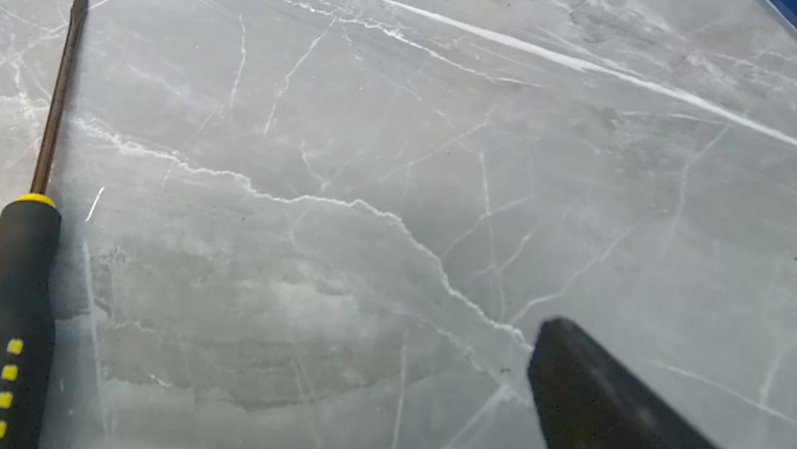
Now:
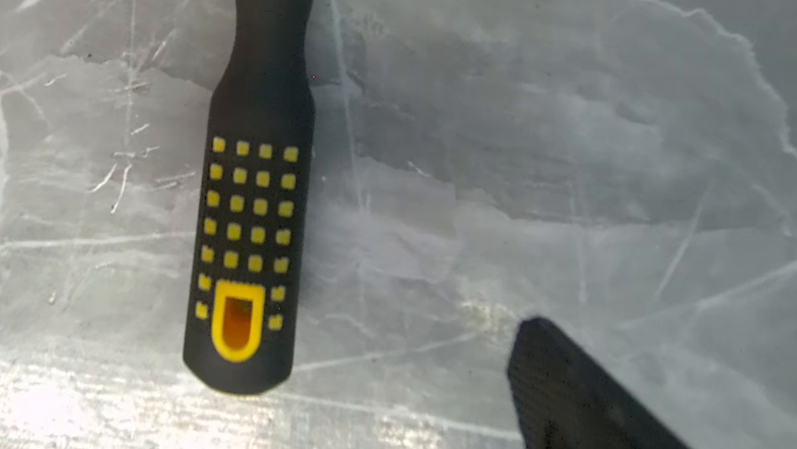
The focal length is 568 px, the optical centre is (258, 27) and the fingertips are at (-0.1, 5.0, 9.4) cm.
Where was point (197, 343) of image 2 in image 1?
out of view
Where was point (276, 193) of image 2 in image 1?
out of view
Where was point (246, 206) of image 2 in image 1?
out of view
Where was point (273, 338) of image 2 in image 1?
out of view
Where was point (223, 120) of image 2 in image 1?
out of view
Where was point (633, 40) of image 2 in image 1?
[317, 230]
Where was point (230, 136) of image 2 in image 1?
out of view
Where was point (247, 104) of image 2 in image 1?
out of view
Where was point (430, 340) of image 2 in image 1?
out of view
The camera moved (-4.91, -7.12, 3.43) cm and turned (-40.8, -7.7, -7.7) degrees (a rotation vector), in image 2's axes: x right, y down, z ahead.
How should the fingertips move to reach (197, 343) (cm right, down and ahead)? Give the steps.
Same point in image 1: out of view, so can't triangulate
Depth by eye ~ 12.5 cm
Right of the camera ~ -1.3 cm
Down from the camera ~ 6.5 cm
Offset = (right, down, depth) - fingertips = (-1.3, 6.5, 12.5) - (-0.1, 5.0, 9.4) = (-1.2, 1.5, 3.1) cm
Would the fingertips close on that exact spot? no
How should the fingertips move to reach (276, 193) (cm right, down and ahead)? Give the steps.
Same point in image 1: out of view, so can't triangulate
Depth by eye ~ 12.5 cm
Right of the camera ~ 0.4 cm
Down from the camera ~ 3.4 cm
Offset = (right, down, depth) - fingertips = (0.4, 3.4, 12.5) - (-0.1, 5.0, 9.4) = (0.5, -1.6, 3.1) cm
Would the fingertips close on that exact spot? no
